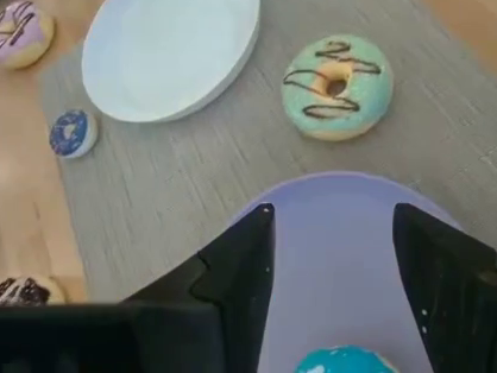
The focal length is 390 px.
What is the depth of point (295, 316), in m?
0.261
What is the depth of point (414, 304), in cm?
9.3
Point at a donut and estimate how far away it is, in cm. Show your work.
Position in the image: (337, 89)
Opposite edges: (282, 87), (391, 87)
Apparent size = 391 - 282 = 109 px
True size ≈ 8.2 cm
Depth = focal length * true size / apparent size = 390 * 8.2 / 109 = 29.3 cm
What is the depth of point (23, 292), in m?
0.310
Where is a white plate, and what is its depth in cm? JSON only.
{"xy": [170, 39], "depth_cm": 38.6}
